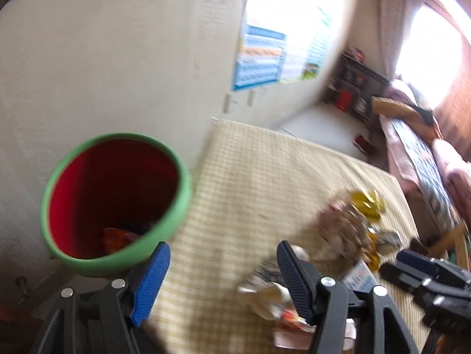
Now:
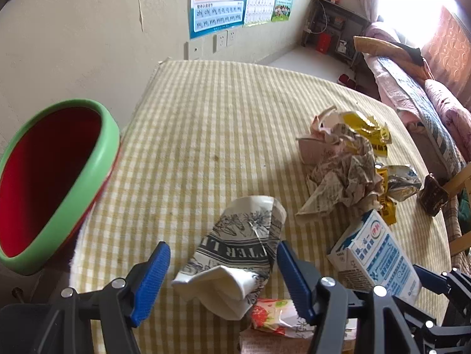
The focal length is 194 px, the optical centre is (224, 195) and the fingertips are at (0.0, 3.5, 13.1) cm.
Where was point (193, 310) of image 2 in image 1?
[244, 314]
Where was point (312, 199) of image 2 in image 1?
[322, 251]
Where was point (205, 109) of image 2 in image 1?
[254, 175]
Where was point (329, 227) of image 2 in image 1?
[332, 270]
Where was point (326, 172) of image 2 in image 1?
[333, 234]
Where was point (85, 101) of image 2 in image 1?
[158, 142]
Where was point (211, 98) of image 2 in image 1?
[258, 165]
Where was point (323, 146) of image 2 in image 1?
[334, 217]
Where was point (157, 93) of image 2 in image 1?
[217, 152]
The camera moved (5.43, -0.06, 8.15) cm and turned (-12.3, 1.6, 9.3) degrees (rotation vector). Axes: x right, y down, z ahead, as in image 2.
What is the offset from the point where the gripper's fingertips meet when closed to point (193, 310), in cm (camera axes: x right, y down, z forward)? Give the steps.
In image 1: (244, 314)
Lens distortion: too large to triangulate
Depth ≈ 12.3 cm
Right of the camera ≈ -2.3 cm
Down from the camera ≈ 8.5 cm
From the fingertips = (right, down, depth) - fingertips = (-2.3, 8.5, 12.3) - (0.0, 3.5, 13.1) = (-2.3, 5.0, -0.8) cm
Between the fingers? no
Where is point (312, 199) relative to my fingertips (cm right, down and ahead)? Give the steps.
In image 1: (322, 251)
Lens distortion: too large to triangulate
Depth ≈ 13.8 cm
Right of the camera ≈ 6.7 cm
Down from the camera ≈ 0.3 cm
From the fingertips = (right, down, depth) - fingertips = (6.7, 0.3, 13.8) - (0.0, 3.5, 13.1) = (6.7, -3.2, 0.7) cm
Between the fingers? no
